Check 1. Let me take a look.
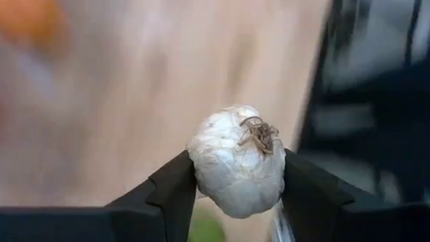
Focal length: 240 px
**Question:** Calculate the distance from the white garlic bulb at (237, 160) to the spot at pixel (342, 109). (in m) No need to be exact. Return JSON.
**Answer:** {"estimate_m": 0.35}

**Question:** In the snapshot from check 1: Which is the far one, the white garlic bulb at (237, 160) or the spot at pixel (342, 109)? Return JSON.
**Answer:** {"estimate": "spot at pixel (342, 109)"}

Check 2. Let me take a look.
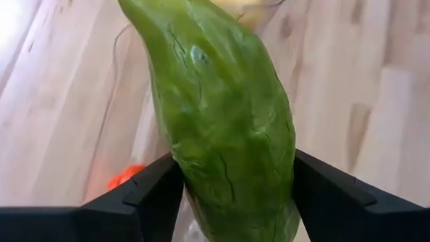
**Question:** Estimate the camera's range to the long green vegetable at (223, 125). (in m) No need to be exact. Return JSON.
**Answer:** {"estimate_m": 0.08}

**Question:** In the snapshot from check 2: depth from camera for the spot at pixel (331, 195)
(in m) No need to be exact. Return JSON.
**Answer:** {"estimate_m": 0.07}

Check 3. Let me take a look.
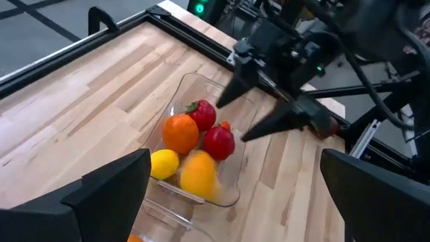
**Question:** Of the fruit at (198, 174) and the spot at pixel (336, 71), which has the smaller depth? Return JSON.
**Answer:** {"estimate": "fruit at (198, 174)"}

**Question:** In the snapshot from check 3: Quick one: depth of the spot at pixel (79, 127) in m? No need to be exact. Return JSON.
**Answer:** {"estimate_m": 0.45}

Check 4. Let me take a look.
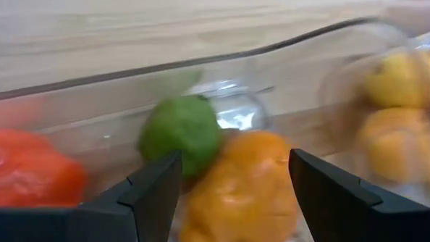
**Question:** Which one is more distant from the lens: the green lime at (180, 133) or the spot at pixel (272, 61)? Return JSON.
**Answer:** {"estimate": "spot at pixel (272, 61)"}

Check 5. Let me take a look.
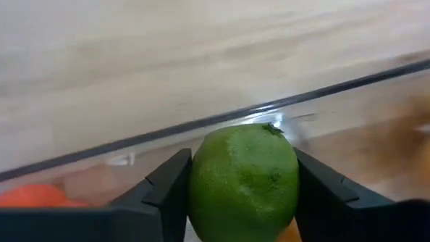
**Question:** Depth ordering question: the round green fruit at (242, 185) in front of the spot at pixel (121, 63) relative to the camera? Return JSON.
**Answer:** {"estimate": true}

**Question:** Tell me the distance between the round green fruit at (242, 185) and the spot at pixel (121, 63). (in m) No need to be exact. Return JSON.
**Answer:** {"estimate_m": 0.11}

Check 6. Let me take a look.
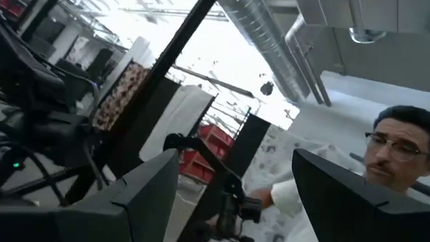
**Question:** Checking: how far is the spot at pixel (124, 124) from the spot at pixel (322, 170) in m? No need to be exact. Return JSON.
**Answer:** {"estimate_m": 0.63}

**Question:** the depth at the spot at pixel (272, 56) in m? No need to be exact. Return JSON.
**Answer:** {"estimate_m": 2.85}

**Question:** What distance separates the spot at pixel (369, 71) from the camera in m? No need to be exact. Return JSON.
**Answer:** {"estimate_m": 2.47}

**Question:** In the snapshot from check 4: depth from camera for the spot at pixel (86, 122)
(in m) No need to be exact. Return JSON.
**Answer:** {"estimate_m": 0.16}

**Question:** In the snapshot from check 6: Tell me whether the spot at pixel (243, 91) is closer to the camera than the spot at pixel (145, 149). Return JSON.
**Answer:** {"estimate": false}

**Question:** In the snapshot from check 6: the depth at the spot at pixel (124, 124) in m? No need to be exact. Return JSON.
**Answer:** {"estimate_m": 0.64}

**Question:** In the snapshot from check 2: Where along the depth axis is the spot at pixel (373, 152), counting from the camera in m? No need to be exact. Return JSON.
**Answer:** {"estimate_m": 0.34}

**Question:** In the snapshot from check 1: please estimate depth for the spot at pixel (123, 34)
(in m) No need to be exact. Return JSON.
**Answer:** {"estimate_m": 0.26}

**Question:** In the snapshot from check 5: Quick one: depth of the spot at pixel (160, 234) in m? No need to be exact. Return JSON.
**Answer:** {"estimate_m": 0.06}

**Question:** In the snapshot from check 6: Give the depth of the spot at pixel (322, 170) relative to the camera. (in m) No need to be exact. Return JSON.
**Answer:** {"estimate_m": 0.08}

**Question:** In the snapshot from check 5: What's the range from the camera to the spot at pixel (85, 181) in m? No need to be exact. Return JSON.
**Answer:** {"estimate_m": 0.14}

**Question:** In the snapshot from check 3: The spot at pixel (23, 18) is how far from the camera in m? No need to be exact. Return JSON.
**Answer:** {"estimate_m": 1.70}

